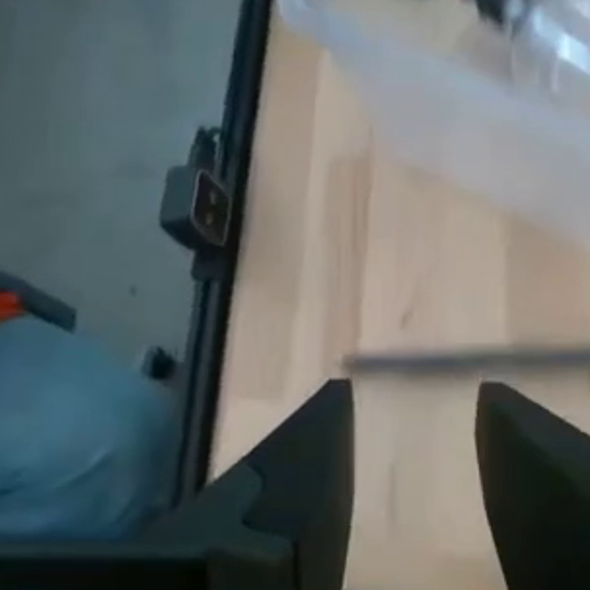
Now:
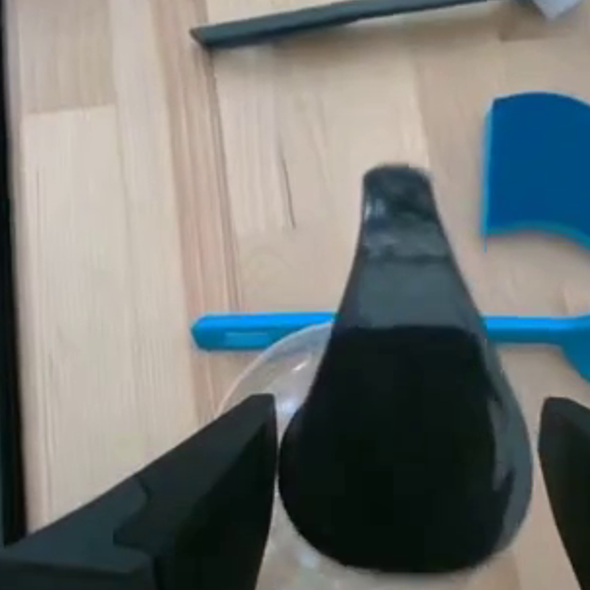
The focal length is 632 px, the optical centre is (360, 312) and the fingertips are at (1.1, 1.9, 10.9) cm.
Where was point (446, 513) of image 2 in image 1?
out of view
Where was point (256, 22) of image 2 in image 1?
[392, 355]
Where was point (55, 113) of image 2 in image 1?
[248, 400]
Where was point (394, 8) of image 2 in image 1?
[502, 358]
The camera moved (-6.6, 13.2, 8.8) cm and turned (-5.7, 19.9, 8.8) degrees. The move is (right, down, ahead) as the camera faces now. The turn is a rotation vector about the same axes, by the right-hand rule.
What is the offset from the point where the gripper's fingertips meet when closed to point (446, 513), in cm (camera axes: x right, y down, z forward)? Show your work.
Match in image 1: out of view, so can't triangulate
Estimated depth ≈ 9.0 cm
Right of the camera = (x − centre x) × depth / focal length = (446 − 360) × 9.0 / 632 = 1.2 cm
Down from the camera = (y − centre y) × depth / focal length = (513 − 312) × 9.0 / 632 = 2.9 cm
Offset = (right, down, depth) − fingertips = (1.2, 2.9, 9.0) − (1.1, 1.9, 10.9) = (0.1, 1.0, -1.9) cm
Between the fingers? yes
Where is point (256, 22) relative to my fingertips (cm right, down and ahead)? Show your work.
Match in image 1: (392, 355)
Lens distortion: small
Without the rotation = (392, 355) rotated by (5.7, -19.9, -8.8) degrees = (169, 304)
Disparity in y = 304 − 22 = 282 px
Pixels from centre = 304 − 312 = -8 px
Depth = (focal length × move down − pixels from centre × move ahead) / disparity = (632 × 13.2 − (-8) × 8.8) / 282 = (8342.4 − (-70.4)) / 282 = 8412.8 / 282 = 29.8 cm
Right of the camera ≈ -5.0 cm
Down from the camera ≈ -13.8 cm
Offset = (right, down, depth) − fingertips = (-5.0, -13.8, 29.8) − (1.1, 1.9, 10.9) = (-6.1, -15.7, 18.9) cm
Between the fingers? no
